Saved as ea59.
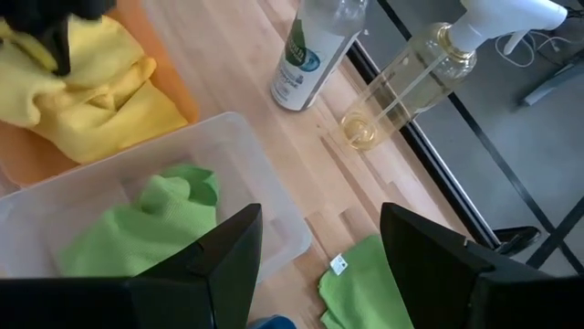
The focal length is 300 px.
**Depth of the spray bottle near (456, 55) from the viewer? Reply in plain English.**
About 288 mm from the camera.

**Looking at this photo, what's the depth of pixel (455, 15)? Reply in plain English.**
I'd say 2137 mm.

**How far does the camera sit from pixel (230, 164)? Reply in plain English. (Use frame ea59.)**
401 mm from the camera.

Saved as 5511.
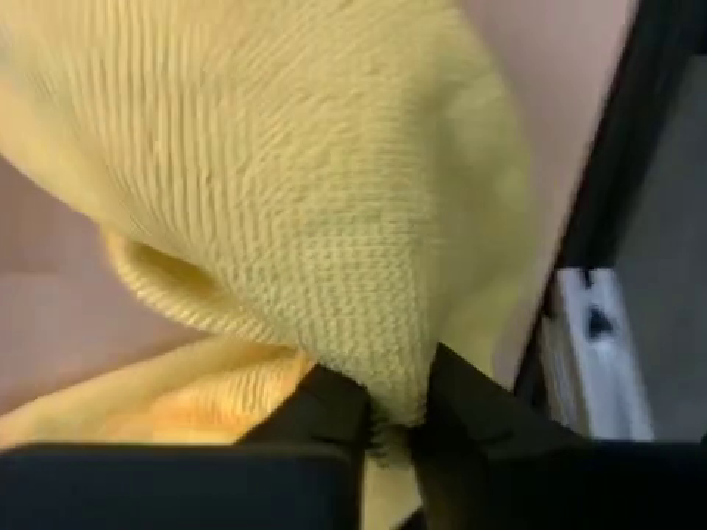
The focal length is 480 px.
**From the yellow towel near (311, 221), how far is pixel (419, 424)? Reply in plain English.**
It's about 40 mm.

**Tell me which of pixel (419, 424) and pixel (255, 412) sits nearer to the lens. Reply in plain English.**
Pixel (419, 424) is nearer the lens.

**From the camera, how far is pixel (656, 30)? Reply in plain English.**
127 mm or so.

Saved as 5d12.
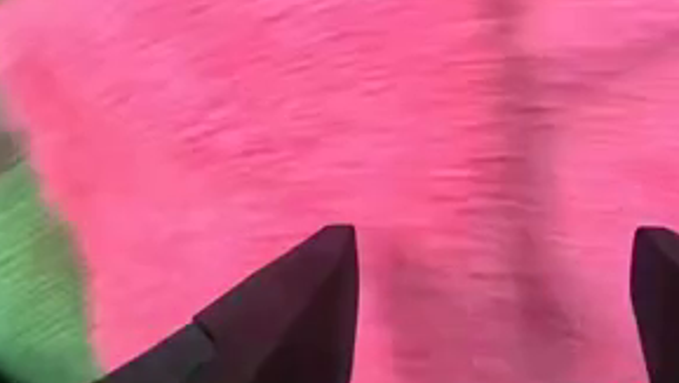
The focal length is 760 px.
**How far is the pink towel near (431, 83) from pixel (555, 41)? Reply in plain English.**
It comes to 26 mm.

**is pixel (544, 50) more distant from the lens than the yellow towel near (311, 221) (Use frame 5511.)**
yes

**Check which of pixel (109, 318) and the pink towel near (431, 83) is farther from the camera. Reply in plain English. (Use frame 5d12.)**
The farther one is pixel (109, 318).

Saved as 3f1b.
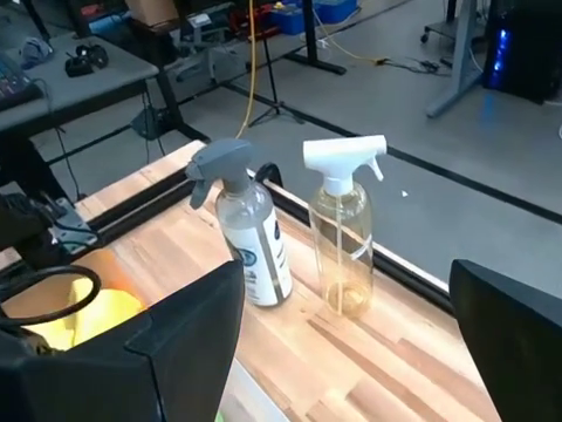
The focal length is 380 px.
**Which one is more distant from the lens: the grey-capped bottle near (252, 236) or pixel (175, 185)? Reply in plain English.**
It would be pixel (175, 185).

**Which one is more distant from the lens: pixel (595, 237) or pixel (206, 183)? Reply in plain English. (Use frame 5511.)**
The farther one is pixel (595, 237).

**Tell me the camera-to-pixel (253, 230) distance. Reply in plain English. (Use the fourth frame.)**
That's 469 mm.

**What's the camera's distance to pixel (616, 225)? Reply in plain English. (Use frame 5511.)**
Depth: 154 mm.

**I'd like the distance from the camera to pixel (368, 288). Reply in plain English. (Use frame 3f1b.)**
Looks like 514 mm.

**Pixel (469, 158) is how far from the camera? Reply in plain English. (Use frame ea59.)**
It's 1726 mm away.

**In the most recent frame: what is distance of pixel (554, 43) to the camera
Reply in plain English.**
That's 2248 mm.

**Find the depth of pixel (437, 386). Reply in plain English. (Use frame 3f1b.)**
450 mm, roughly.

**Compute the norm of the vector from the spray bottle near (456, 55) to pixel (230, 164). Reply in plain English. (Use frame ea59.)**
They're about 290 mm apart.

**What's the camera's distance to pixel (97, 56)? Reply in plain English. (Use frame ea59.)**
334 mm.

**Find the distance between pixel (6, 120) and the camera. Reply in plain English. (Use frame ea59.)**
Its depth is about 287 mm.

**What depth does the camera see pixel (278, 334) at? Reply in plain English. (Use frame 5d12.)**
Maybe 74 mm.

